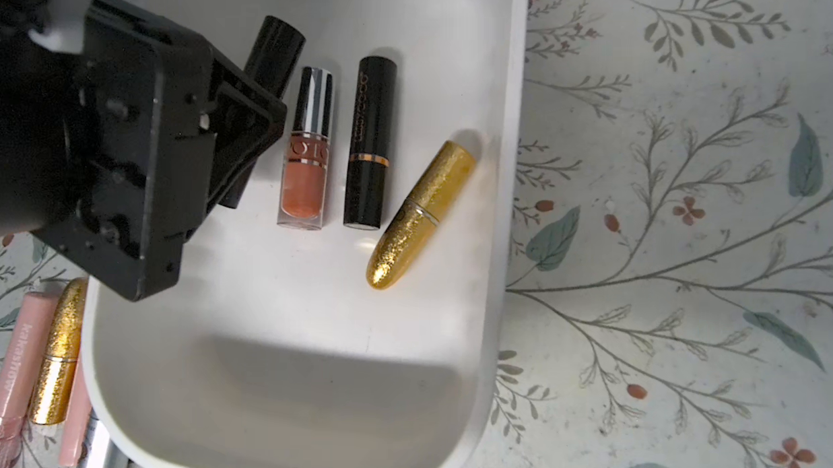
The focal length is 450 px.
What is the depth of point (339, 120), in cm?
24.6
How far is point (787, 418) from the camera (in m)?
0.196
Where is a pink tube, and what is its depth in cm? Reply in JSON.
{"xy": [79, 416], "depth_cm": 24.2}
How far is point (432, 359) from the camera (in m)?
0.222
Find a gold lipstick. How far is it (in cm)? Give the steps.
Position in the image: (429, 201)
Edge pixels: (371, 285), (465, 149)
Span in the image = √((465 - 371)² + (285 - 149)²) = 165 px
Physical span ≈ 7.5 cm
Depth = focal length · physical span / span in the image = 450 · 7.5 / 165 = 20.5 cm
